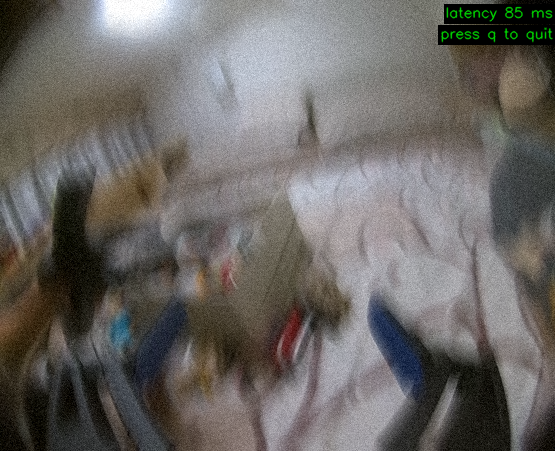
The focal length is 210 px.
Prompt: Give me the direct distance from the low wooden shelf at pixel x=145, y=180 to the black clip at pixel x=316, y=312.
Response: 146.9 centimeters

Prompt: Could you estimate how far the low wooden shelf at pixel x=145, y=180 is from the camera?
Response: 124.5 centimeters

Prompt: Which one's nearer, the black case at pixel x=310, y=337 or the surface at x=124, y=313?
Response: the black case at pixel x=310, y=337

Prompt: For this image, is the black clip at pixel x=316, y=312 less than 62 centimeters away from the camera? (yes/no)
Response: yes

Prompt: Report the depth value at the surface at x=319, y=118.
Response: 96.6 centimeters

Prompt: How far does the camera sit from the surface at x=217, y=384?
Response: 22.4 centimeters

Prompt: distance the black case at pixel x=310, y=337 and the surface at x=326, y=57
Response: 135.8 centimeters

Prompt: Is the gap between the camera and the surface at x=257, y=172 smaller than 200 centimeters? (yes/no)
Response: yes

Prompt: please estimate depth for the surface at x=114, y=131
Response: 103.7 centimeters

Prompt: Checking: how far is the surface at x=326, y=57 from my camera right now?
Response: 89.0 centimeters

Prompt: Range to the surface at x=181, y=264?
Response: 37.4 centimeters

